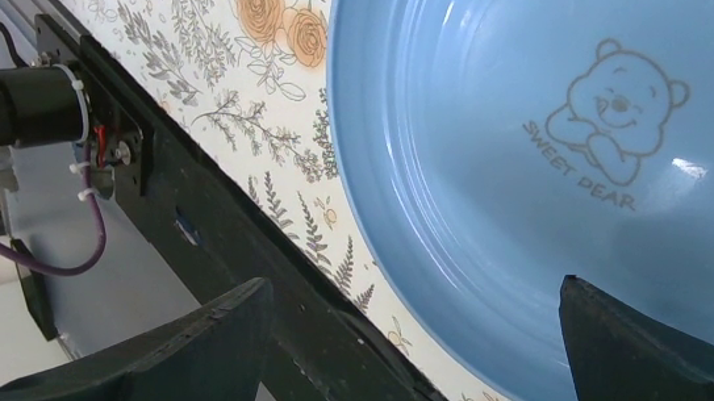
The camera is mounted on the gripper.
- What lateral offset do the fingertips have to make up to be aligned with the blue plate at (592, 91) (centimetres)? Reply in plain English.
- It's 5.3 cm right.
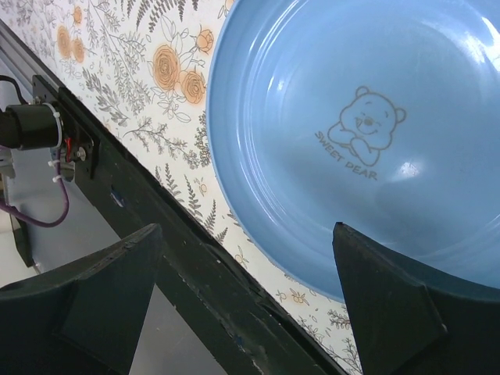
- What lateral offset do the fingertips have to make up to be aligned with the blue plate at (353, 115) (centimetres)? Reply in plain English.
- It's 5.8 cm right.
